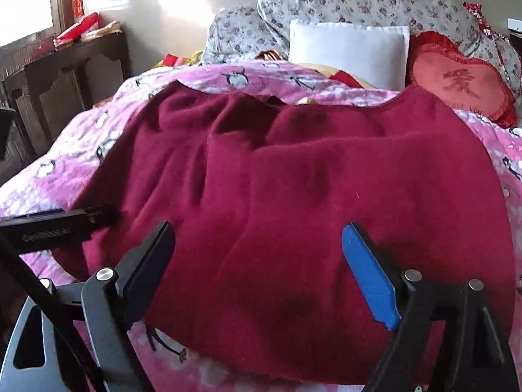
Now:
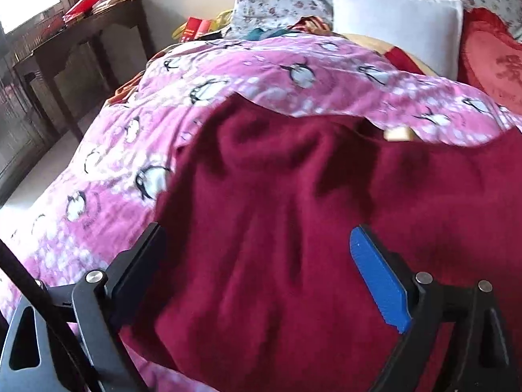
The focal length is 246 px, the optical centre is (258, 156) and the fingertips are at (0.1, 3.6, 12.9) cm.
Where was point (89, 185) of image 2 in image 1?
[60, 157]
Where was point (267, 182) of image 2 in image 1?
[187, 137]
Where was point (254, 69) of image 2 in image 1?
[200, 75]
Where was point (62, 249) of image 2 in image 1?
[27, 199]
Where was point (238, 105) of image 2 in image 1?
[176, 88]
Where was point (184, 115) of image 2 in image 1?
[141, 104]
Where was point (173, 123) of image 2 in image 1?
[132, 109]
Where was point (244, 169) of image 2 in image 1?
[172, 128]
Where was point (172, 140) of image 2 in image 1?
[128, 120]
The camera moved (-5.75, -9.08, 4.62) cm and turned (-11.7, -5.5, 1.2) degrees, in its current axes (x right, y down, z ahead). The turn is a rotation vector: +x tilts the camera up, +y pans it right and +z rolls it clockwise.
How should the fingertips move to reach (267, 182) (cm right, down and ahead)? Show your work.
Same point in image 1: (187, 137)
Lens distortion: small
Without the rotation = (187, 137) rotated by (11.7, 5.5, -1.2) degrees = (209, 87)
Shift in y = 87 - 182 = -95 px
Pixels from centre = 87 - 156 = -69 px
Depth = (focal length × move down - pixels from centre × move ahead) / shift = (246 × (-9.08) - (-69) × 4.62) / (-95) = (-2233.68 - (-318.78)) / (-95) = -1914.9 / (-95) = 20.2 cm
Right of the camera = (x - centre x) × depth / focal length = (267 - 258) × 20.2 / 246 = 0.7 cm
Down from the camera = (y - centre y) × depth / focal length = (182 - 156) × 20.2 / 246 = 2.1 cm
Offset = (right, down, depth) - fingertips = (0.7, 2.1, 20.2) - (0.1, 3.6, 12.9) = (0.6, -1.5, 7.3) cm
Between the fingers? no
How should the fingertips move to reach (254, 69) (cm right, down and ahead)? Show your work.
Same point in image 1: (200, 75)
Lens distortion: small
Without the rotation = (200, 75) rotated by (11.7, 5.5, -1.2) degrees = (218, 18)
Shift in y = 18 - 69 = -51 px
Pixels from centre = 18 - 156 = -138 px
Depth = (focal length × move down - pixels from centre × move ahead) / shift = (246 × (-9.08) - (-138) × 4.62) / (-51) = (-2233.68 - (-637.56)) / (-51) = -1596.12 / (-51) = 31.3 cm
Right of the camera ≈ -0.6 cm
Down from the camera ≈ -11.6 cm
Offset = (right, down, depth) - fingertips = (-0.6, -11.6, 31.3) - (0.1, 3.6, 12.9) = (-0.7, -15.2, 18.4) cm
Between the fingers? no
